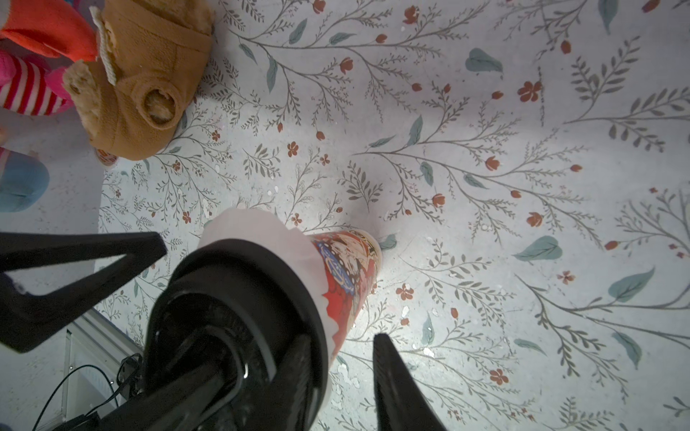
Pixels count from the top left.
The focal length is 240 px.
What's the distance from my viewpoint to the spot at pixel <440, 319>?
9.4 inches

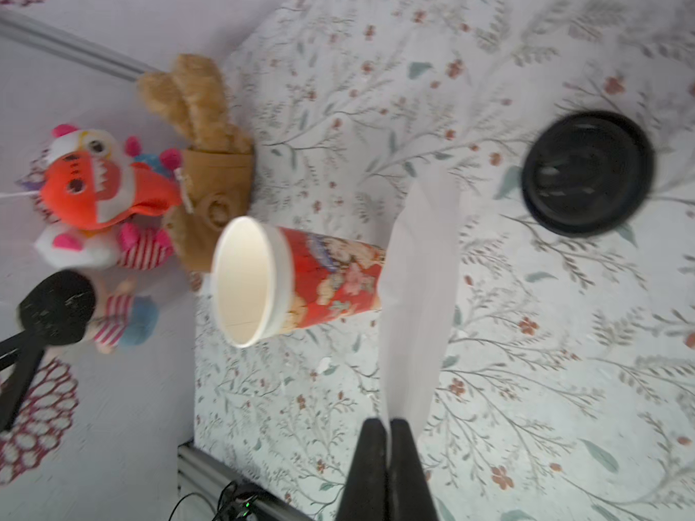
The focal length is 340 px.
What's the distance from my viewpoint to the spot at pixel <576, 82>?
9.8 inches

